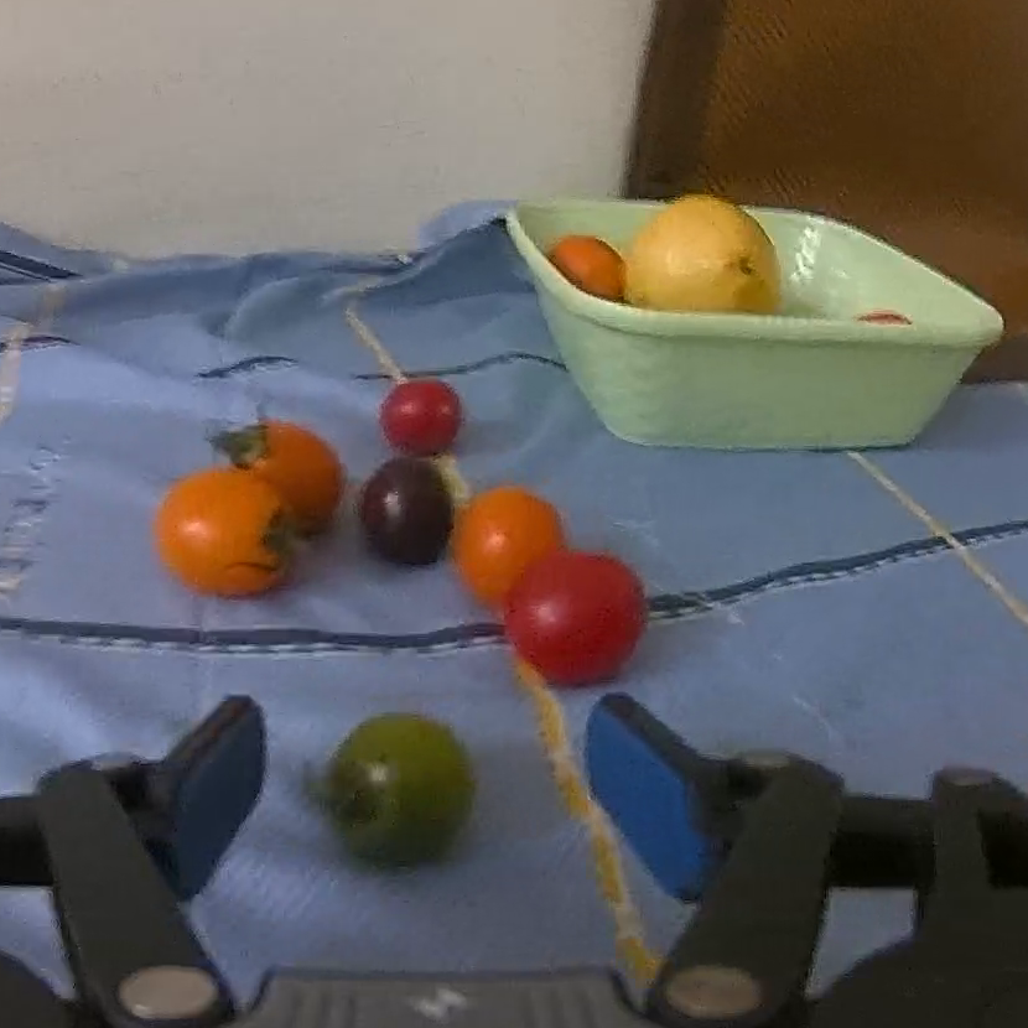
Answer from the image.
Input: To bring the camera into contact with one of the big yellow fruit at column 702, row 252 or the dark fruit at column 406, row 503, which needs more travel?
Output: the big yellow fruit
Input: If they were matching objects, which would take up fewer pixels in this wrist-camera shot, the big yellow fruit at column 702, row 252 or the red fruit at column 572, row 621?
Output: the big yellow fruit
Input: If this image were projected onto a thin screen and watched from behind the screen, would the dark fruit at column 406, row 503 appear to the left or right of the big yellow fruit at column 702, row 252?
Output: right
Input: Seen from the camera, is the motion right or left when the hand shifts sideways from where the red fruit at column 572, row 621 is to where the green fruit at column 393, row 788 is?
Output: left
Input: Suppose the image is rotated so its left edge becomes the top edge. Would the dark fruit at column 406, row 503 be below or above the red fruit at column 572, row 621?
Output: above
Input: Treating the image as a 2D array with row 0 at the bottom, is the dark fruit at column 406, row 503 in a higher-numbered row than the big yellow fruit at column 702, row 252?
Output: no
